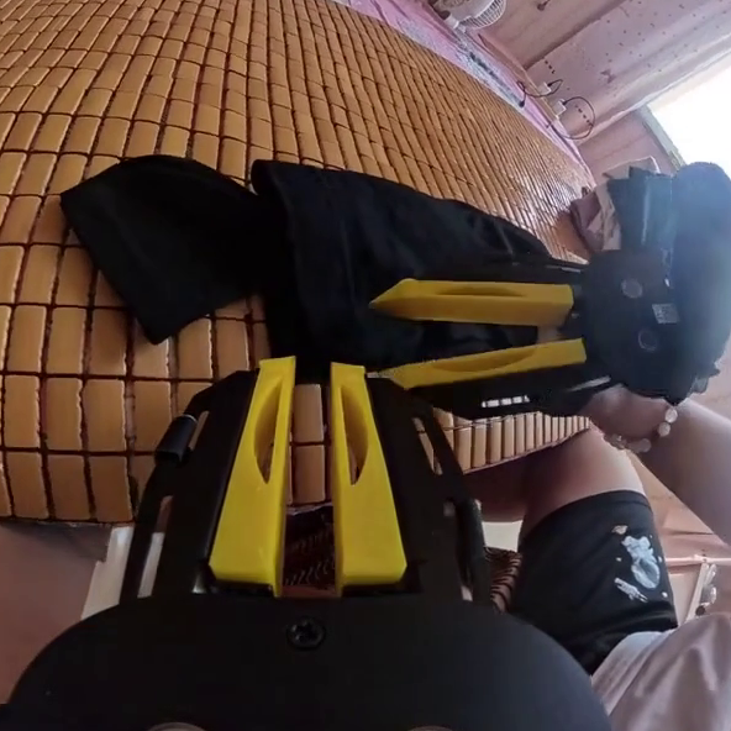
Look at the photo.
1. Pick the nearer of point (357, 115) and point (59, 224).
Point (59, 224)
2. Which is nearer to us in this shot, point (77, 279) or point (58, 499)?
Point (58, 499)
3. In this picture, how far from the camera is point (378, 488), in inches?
Approx. 3.0 inches
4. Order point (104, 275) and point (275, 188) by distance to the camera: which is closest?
Point (104, 275)
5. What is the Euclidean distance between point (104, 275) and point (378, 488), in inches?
Approx. 6.9 inches
